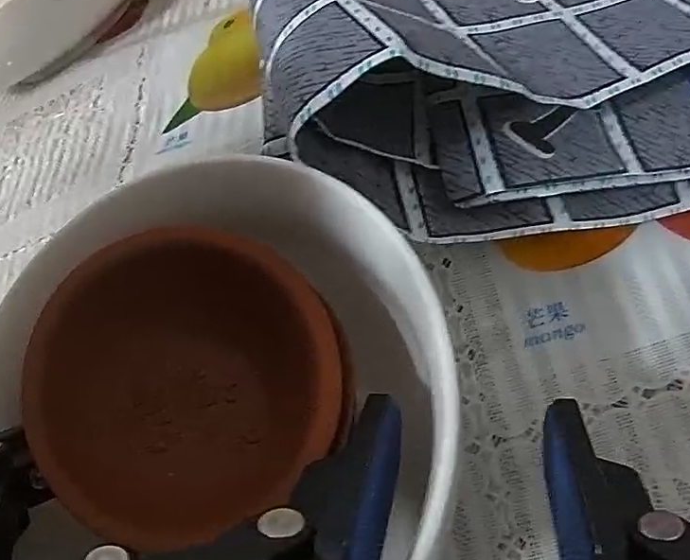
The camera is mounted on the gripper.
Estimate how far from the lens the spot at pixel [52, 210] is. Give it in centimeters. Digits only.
25.0
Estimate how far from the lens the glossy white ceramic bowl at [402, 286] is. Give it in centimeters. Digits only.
10.7
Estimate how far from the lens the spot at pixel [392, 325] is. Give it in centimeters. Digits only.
11.7
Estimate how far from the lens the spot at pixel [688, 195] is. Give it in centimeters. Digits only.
14.5
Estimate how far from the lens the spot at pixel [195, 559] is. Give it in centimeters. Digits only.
7.9
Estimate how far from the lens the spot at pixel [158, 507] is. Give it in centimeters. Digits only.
11.6
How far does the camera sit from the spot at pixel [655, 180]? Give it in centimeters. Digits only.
14.3
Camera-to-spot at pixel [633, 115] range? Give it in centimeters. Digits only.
15.2
